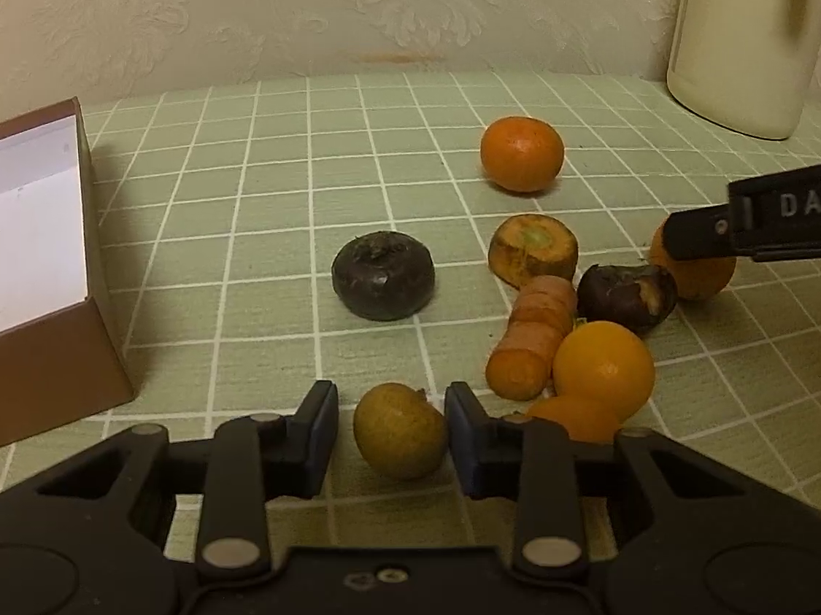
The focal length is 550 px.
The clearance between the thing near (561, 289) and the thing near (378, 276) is 0.03 m.
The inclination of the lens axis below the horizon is 43°.
